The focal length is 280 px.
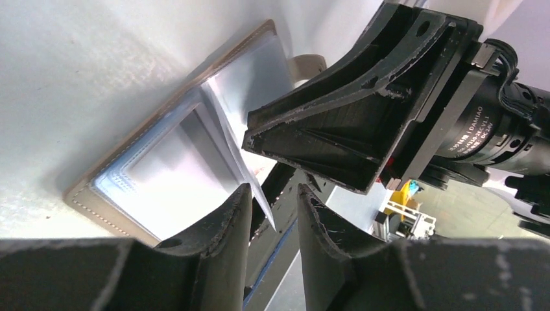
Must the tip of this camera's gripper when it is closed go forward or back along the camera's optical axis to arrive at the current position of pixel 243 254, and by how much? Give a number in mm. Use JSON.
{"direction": "back", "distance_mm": 40}

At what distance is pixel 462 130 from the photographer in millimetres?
155

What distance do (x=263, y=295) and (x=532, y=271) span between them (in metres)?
0.336

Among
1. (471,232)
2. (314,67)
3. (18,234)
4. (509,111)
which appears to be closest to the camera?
(18,234)

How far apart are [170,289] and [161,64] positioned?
0.126 meters

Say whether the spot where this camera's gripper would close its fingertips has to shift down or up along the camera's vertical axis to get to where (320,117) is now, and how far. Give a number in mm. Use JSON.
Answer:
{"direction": "up", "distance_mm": 40}

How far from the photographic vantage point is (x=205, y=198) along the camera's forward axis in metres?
0.191

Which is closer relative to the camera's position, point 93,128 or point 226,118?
point 93,128

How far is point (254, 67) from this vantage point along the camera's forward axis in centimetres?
19.5

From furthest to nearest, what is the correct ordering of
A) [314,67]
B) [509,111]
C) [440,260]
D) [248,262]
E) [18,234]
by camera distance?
[248,262]
[314,67]
[509,111]
[18,234]
[440,260]

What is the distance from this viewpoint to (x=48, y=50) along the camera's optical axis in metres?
0.105

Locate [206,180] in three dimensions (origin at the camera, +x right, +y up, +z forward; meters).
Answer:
(-0.047, -0.016, 0.186)

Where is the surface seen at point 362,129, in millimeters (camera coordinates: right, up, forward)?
(50, 16, 162)

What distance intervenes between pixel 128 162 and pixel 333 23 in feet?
0.703

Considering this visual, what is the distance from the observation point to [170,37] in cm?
14.1

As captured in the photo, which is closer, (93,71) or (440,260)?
(440,260)

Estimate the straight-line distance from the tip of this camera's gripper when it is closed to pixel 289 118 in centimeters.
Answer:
4.2

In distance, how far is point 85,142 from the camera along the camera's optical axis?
4.98 inches

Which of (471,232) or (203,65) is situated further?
(471,232)

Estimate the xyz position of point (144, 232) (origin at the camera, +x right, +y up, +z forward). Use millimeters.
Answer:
(-80, -46, 167)

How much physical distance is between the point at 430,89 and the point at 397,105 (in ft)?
0.062

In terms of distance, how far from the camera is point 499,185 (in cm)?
27.4

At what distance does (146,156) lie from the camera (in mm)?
145

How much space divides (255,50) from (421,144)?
4.77 inches

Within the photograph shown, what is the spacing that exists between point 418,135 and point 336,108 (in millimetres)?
47

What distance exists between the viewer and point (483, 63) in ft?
0.401

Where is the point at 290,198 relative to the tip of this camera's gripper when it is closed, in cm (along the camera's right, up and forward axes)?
(1.6, -2.8, 15.3)
